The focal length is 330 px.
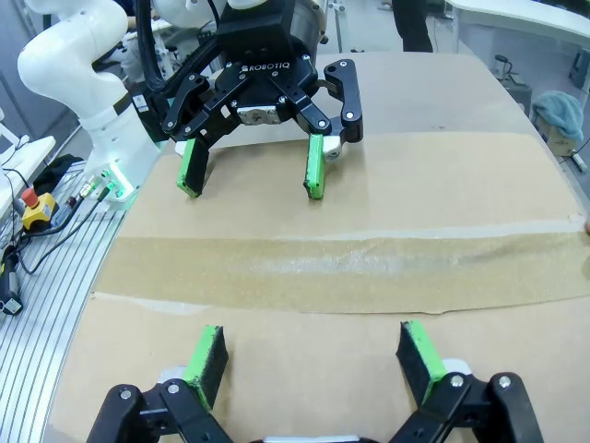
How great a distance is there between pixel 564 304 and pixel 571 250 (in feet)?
0.125

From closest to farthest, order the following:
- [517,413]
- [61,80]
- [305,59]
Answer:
1. [517,413]
2. [305,59]
3. [61,80]

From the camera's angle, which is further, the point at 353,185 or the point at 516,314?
the point at 353,185

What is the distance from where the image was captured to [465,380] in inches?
3.55

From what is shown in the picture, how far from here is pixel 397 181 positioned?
220 millimetres

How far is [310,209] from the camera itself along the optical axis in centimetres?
22.0

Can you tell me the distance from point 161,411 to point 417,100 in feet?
1.750

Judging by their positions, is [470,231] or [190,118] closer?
[470,231]

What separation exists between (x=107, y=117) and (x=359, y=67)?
49.0 cm

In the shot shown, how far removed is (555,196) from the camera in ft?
0.564

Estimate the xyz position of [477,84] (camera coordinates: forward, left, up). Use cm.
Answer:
(50.8, -33.5, 26.5)

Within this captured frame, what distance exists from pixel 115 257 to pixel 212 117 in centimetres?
12.5

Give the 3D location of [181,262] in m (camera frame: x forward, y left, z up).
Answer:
(0.185, 0.067, -0.020)

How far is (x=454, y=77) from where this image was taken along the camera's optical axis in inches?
20.83

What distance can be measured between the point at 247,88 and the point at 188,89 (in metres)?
0.051

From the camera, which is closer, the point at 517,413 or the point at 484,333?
the point at 517,413

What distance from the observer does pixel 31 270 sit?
21.94 inches

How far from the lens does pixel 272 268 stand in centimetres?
18.7

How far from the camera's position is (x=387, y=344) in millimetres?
138

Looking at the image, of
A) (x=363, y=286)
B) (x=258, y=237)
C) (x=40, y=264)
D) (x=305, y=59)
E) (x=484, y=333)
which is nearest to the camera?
(x=484, y=333)

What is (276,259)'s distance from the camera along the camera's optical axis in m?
0.192

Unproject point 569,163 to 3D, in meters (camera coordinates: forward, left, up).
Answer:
(1.499, -1.656, 0.392)
